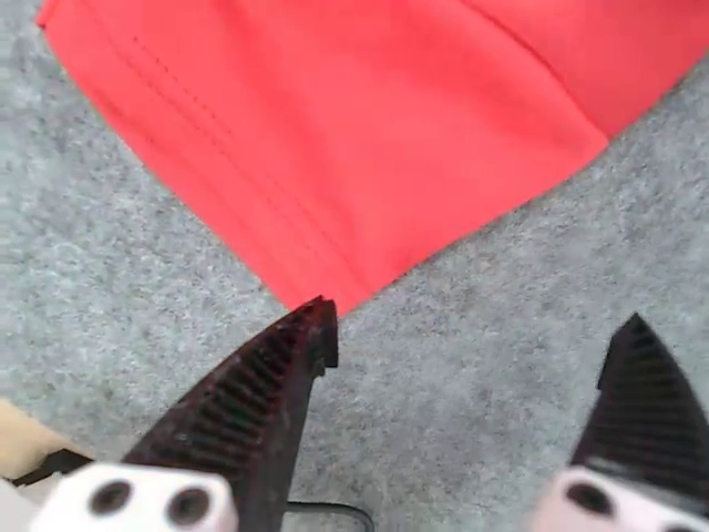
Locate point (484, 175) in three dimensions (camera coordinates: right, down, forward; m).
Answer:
(0.043, -0.026, 0.158)

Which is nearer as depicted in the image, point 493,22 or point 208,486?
point 208,486

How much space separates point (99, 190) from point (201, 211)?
0.096 feet

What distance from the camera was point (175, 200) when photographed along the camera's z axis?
0.497ft

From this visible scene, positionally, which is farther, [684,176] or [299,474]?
[299,474]

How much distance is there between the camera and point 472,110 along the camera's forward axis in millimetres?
150

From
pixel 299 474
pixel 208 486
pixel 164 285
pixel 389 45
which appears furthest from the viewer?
pixel 299 474

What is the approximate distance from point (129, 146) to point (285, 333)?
2.89 inches

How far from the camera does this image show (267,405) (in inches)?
3.76

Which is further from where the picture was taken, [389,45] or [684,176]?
[684,176]

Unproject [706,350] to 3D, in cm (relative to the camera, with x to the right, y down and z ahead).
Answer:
(14.0, 3.6, 19.7)

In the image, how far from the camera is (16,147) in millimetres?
141

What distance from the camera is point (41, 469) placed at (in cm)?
18.6

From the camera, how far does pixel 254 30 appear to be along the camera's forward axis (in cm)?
13.5

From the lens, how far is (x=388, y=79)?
144mm

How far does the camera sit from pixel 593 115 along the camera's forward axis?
0.15m

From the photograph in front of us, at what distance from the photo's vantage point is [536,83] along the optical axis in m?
0.15

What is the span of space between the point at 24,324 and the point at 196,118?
0.09 m

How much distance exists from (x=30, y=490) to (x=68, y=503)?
5.52 inches

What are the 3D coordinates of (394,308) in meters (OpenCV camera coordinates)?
(0.016, 0.017, 0.174)

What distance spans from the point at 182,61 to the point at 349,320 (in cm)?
9.5

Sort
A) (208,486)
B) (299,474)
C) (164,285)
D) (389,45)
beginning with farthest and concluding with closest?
(299,474)
(164,285)
(389,45)
(208,486)

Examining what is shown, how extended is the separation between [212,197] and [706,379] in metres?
0.20
